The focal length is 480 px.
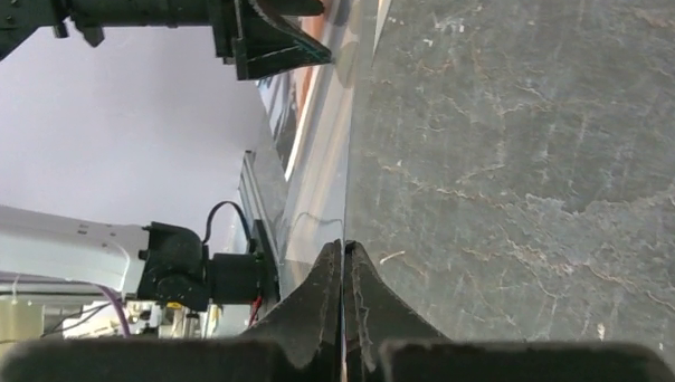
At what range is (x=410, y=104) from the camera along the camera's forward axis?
0.30 m

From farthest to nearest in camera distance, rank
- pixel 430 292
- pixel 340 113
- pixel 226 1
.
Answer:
pixel 340 113
pixel 226 1
pixel 430 292

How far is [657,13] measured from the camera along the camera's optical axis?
15.0cm

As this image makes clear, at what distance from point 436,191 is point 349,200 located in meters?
0.13

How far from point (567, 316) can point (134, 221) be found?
82.3 cm

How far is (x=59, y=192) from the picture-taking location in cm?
80.5

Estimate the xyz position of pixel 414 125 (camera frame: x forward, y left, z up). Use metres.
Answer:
(0.293, -0.047, 0.040)

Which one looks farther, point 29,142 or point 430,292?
point 29,142

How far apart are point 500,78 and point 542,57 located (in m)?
0.03

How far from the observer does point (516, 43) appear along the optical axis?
212 millimetres

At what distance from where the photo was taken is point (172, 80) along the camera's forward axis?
0.78 metres

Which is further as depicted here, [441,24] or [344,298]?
[441,24]

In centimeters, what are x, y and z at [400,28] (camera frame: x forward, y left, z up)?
(32.3, -4.2, 10.9)

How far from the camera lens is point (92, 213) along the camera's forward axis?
2.743ft

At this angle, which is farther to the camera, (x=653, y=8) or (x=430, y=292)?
(x=430, y=292)

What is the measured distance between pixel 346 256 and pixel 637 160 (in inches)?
3.95

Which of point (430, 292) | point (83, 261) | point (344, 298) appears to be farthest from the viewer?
point (83, 261)

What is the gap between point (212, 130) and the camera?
83.1 cm

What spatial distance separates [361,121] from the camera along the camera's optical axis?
37.2 centimetres

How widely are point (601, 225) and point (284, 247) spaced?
1.375 ft

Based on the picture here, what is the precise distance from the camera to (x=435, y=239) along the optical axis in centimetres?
25.9

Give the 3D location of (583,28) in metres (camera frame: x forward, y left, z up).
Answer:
(0.177, -0.092, 0.061)

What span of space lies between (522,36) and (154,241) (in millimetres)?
445
